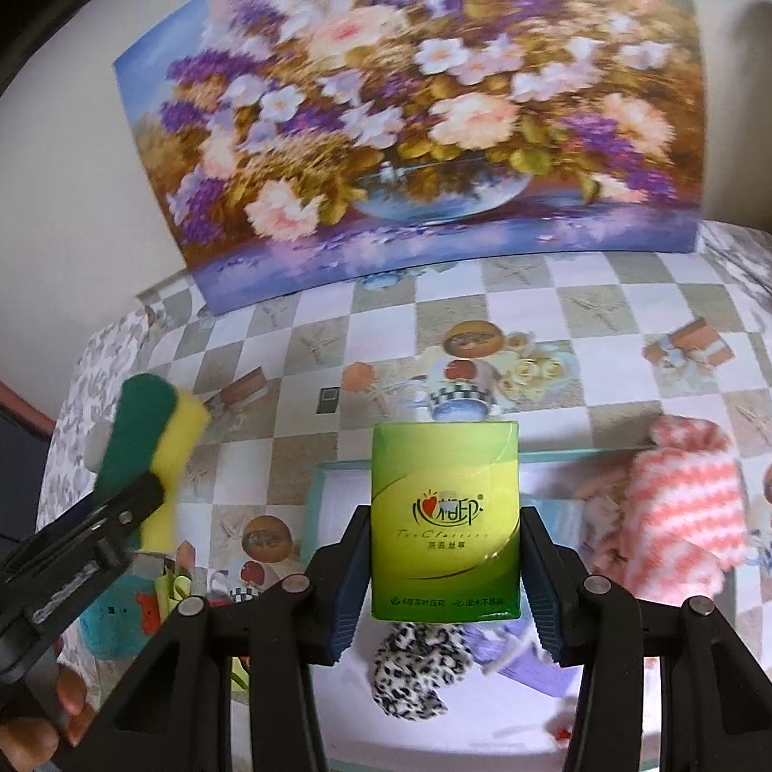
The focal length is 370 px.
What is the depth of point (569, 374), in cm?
28.0
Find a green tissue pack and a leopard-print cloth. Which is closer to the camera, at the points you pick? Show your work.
Green tissue pack: pixel (446, 523), depth ≈ 10.3 cm
Leopard-print cloth: pixel (417, 664), depth ≈ 16.6 cm
Comparison: 10.3 < 16.6
Closer to the camera: green tissue pack
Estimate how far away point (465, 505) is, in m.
0.10
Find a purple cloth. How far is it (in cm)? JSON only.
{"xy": [518, 653], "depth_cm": 19.0}
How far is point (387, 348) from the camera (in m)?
0.32
